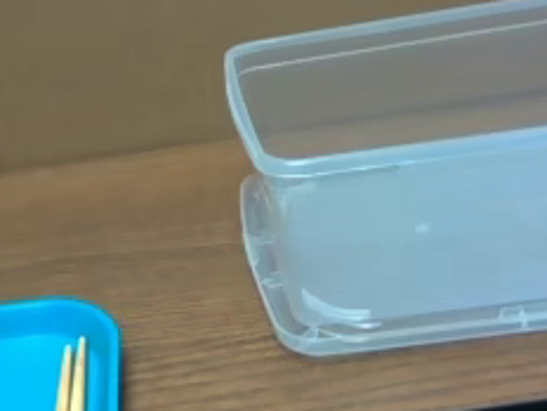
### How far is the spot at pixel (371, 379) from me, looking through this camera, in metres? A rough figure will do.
Maybe 0.37 metres.

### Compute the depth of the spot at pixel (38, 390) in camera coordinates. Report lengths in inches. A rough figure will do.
Estimated at 15 inches.

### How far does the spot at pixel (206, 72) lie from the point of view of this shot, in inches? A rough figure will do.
It's about 24 inches away.

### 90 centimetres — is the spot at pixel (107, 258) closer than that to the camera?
Yes

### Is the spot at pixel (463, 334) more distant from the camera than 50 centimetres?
No

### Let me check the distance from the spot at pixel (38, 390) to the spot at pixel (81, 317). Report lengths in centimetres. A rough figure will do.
The distance is about 5 centimetres.

